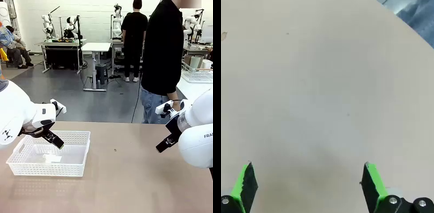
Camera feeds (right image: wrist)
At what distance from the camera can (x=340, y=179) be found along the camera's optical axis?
0.252 metres

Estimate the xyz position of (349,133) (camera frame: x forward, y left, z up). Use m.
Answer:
(0.268, -0.030, -0.036)

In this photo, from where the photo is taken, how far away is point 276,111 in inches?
9.84

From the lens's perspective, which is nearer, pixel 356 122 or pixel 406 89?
pixel 356 122

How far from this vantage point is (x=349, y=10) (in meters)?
0.311

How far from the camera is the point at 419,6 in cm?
57.9

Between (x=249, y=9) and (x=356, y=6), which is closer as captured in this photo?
(x=249, y=9)

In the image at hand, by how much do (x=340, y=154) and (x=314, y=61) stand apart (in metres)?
0.134

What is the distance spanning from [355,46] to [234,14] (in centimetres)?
19.6

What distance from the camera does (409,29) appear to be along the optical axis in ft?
1.106

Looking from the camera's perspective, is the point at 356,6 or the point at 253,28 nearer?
the point at 253,28

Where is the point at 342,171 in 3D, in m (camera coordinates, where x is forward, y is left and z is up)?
(0.255, -0.021, -0.087)

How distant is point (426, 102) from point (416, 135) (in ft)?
0.201

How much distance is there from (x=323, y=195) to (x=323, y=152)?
58 mm

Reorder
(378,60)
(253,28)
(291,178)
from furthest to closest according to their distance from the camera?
(378,60) > (253,28) > (291,178)

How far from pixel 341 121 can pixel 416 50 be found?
201 millimetres

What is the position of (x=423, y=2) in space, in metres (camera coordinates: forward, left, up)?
(0.555, -0.334, 0.350)

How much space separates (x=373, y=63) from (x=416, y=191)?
0.216m

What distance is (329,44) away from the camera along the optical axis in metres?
0.287

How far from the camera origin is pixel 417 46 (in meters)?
0.332

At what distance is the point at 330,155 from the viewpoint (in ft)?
0.839

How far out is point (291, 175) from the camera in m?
0.238

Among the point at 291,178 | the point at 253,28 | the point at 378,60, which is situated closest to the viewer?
the point at 291,178
